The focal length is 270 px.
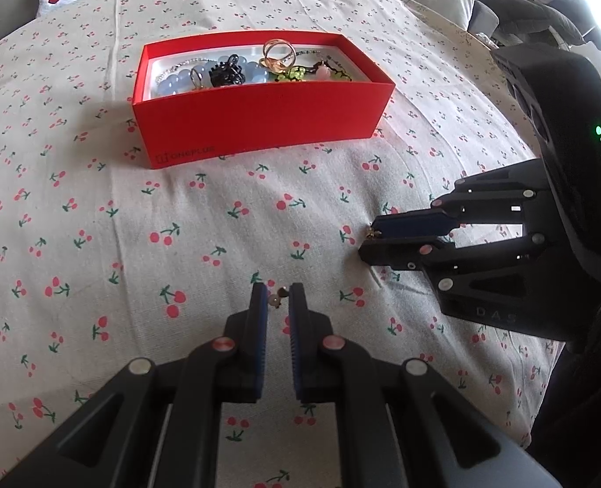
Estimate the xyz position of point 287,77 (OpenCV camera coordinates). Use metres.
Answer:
(-0.007, -0.123, 0.172)

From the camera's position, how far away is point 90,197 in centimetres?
13.2

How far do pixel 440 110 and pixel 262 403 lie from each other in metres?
0.337

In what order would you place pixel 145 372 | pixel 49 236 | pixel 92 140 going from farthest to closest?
pixel 92 140
pixel 49 236
pixel 145 372

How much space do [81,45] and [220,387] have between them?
413mm

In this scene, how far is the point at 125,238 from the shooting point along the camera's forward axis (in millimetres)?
132

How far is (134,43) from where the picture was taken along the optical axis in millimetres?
205

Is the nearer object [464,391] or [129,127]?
[464,391]

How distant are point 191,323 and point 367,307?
0.094 m

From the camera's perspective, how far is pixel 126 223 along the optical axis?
13.5 centimetres

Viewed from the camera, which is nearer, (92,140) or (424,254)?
(424,254)

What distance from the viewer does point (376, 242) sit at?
0.153 m

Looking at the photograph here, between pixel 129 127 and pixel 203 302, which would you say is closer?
pixel 203 302

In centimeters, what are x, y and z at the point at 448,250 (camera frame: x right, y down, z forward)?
(7.3, 0.4, 11.9)

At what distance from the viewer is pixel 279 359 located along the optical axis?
0.407 feet

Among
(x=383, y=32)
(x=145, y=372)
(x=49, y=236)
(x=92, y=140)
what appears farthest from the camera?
(x=383, y=32)

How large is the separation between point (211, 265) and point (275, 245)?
38 millimetres

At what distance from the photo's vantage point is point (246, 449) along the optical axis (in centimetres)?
9.8

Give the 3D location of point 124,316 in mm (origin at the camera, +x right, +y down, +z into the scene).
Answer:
(-90, 39, 115)

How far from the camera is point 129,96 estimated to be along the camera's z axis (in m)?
0.178

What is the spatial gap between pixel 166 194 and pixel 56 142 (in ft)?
0.399

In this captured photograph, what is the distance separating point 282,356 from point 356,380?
66 millimetres

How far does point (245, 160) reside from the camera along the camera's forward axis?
0.174m
